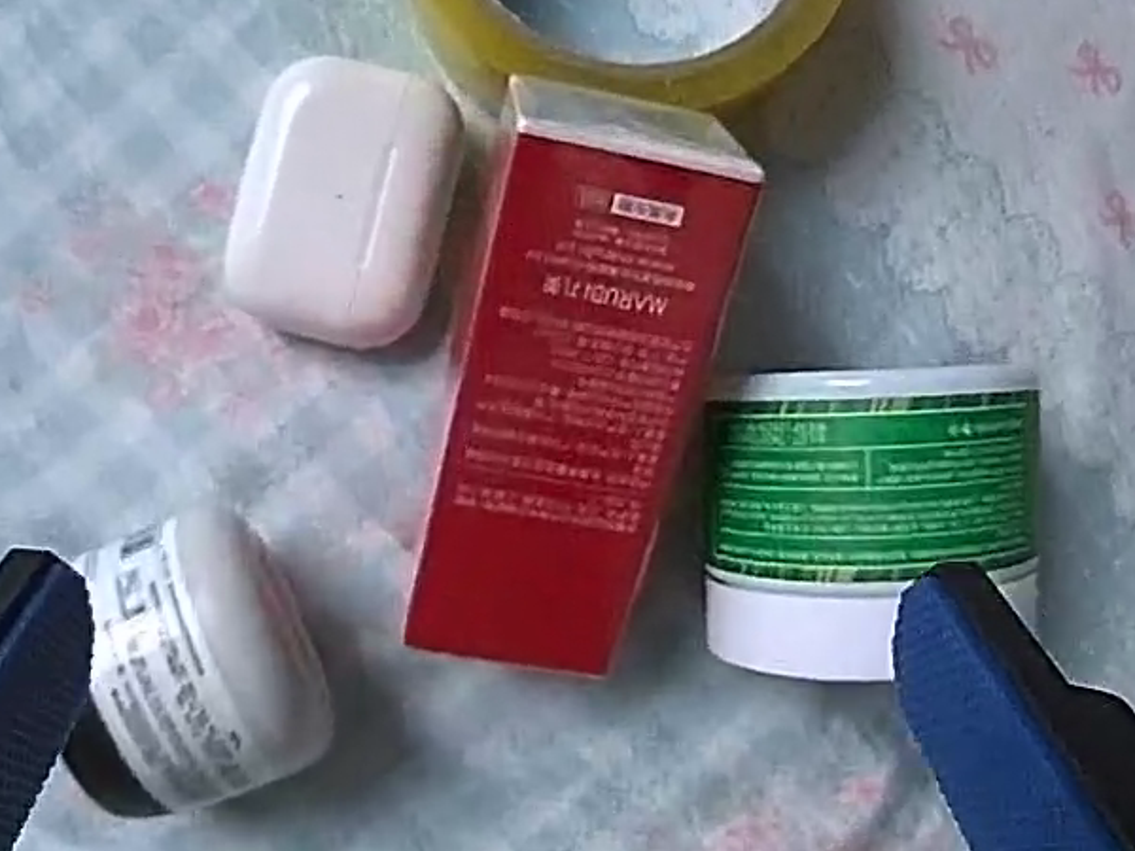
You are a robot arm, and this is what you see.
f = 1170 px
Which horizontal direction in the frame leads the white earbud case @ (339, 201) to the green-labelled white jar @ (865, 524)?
right
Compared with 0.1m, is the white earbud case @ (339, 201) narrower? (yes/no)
Yes
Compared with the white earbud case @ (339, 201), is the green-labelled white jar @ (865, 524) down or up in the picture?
down
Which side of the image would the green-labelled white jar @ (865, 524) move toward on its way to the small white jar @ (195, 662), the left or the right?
left
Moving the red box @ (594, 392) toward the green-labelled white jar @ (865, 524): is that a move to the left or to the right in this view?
right
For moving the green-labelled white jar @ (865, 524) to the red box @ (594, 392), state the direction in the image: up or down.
up
